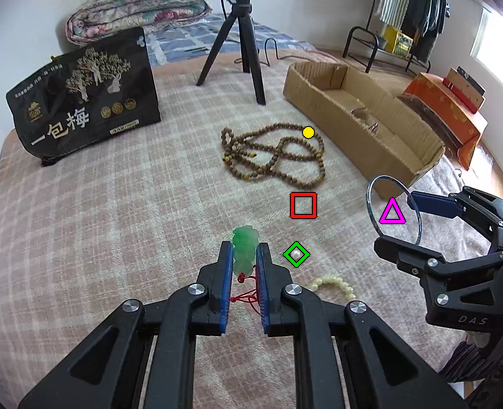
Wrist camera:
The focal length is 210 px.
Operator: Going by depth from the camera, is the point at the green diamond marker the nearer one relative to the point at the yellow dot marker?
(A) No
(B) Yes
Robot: B
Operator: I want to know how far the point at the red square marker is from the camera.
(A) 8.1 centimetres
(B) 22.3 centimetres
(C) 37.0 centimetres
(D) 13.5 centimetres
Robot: B
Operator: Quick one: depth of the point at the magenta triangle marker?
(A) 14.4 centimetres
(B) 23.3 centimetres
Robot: B
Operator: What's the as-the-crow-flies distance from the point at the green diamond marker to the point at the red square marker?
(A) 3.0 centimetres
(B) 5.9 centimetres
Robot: B
